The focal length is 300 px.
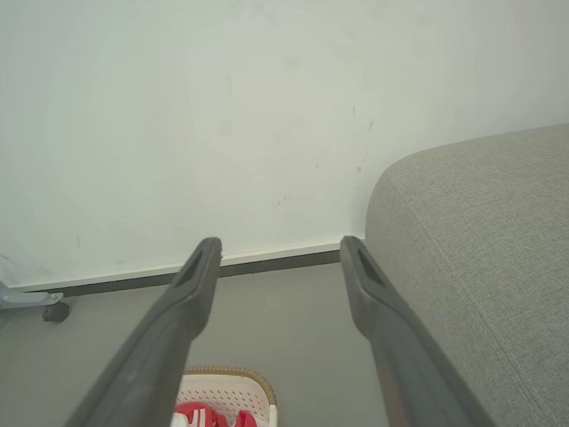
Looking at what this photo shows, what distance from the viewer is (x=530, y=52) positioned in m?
0.542

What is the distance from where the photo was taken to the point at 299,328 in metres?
0.651

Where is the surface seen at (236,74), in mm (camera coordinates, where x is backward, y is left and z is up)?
(-597, 92, 267)

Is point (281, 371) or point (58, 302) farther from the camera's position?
point (58, 302)

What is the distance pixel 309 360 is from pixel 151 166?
0.551 m

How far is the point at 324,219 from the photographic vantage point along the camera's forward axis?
2.428 feet

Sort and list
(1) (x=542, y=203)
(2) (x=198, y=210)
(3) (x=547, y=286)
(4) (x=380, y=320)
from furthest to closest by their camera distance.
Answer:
(2) (x=198, y=210) > (1) (x=542, y=203) > (3) (x=547, y=286) > (4) (x=380, y=320)

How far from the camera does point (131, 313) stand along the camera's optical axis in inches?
31.44

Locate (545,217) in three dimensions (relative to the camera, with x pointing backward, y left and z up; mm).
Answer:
(-277, -255, -4)

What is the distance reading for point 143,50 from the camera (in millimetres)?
584

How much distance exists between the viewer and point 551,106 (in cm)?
58.4

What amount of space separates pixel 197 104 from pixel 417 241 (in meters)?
0.504

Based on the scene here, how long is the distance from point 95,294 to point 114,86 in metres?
0.617

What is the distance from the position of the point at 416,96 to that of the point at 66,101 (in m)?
0.720

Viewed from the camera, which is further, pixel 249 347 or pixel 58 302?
pixel 58 302

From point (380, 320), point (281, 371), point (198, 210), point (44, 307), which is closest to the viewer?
point (380, 320)

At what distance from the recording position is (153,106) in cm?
63.4

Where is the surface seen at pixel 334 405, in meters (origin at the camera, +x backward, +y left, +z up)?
(-0.496, -0.088, -0.340)

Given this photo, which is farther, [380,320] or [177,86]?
[177,86]

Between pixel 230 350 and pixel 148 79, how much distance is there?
23.15 inches

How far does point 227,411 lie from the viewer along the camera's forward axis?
478 millimetres

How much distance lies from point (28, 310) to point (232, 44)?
3.239 ft

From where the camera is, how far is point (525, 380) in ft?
0.621
